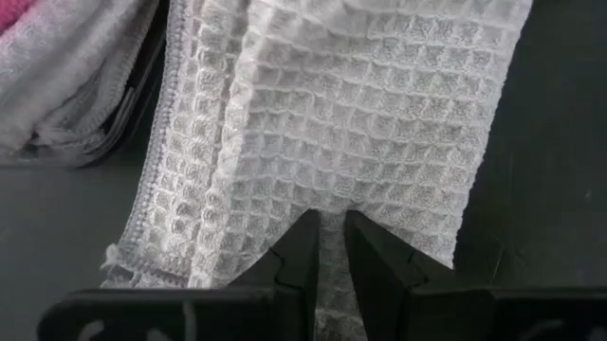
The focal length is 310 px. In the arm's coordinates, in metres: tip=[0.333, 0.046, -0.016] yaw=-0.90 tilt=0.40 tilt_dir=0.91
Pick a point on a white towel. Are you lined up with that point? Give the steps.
White towel: pixel (326, 205)
Spot straight below the gripper: (334, 226)
Error right in the image ≈ -0.002 m
Error up in the image ≈ 0.008 m
Image right, in the arm's axes = (cos(yaw), sin(yaw)) = (cos(-0.90), sin(-0.90)) = (0.622, -0.783)
Image up, in the arm's axes = (-sin(yaw), cos(yaw)) = (0.783, 0.622)
Move = error right * image right + error up * image up = -0.002 * (0.622, -0.783) + 0.008 * (0.783, 0.622) = (0.005, 0.007) m
Goal = tip + move = (0.333, 0.046) + (0.005, 0.007) = (0.338, 0.053) m
Distance to move = sqrt(0.005^2 + 0.007^2) = 0.009 m
Lined up (within 0.02 m)? 0.009 < 0.02, so yes
